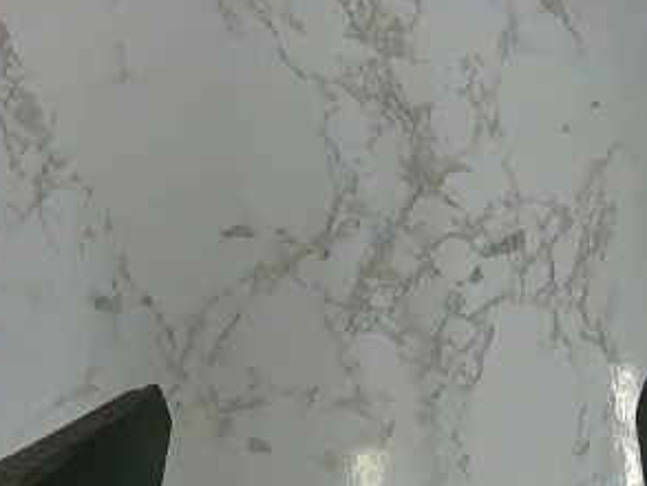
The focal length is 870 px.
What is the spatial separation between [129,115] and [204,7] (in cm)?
6.0

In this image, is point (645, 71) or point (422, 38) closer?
point (422, 38)

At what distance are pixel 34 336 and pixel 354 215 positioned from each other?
14.4 cm

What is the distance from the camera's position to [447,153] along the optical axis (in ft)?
1.349

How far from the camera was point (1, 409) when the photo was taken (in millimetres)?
343

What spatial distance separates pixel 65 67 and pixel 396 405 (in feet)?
0.657

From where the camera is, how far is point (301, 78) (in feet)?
1.309

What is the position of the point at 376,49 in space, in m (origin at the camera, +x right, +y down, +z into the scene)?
(0.026, -0.090, 0.411)

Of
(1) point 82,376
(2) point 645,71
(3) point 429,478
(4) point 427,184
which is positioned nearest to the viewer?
(1) point 82,376

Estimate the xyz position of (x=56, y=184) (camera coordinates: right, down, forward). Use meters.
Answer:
(-0.107, -0.023, 0.364)

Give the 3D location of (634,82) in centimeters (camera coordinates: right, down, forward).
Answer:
(16.3, -8.4, 44.5)

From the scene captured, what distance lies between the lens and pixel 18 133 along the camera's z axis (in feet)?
1.194

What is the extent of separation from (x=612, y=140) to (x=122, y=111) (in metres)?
0.239

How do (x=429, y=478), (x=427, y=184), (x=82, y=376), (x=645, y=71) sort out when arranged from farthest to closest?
(x=645, y=71)
(x=427, y=184)
(x=429, y=478)
(x=82, y=376)

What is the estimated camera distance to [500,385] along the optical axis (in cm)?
39.7

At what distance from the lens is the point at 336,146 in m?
0.397

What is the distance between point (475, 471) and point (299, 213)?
0.466 feet

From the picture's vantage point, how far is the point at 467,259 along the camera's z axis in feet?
1.325

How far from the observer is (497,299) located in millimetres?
404

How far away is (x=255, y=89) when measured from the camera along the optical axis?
393mm

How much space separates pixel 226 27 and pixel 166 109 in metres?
0.047

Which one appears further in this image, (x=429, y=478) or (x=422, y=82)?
(x=422, y=82)
